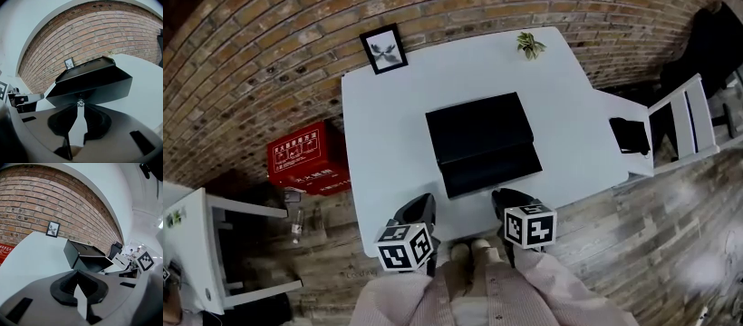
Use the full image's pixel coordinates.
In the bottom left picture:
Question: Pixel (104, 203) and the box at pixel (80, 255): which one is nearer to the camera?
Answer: box at pixel (80, 255)

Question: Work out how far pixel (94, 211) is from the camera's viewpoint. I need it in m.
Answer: 0.582

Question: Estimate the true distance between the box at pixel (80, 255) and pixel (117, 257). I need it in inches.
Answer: 43.7

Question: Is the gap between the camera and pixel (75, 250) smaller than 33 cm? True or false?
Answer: True.

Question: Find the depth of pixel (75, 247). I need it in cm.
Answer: 18.6

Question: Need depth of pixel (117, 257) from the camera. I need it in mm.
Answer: 913

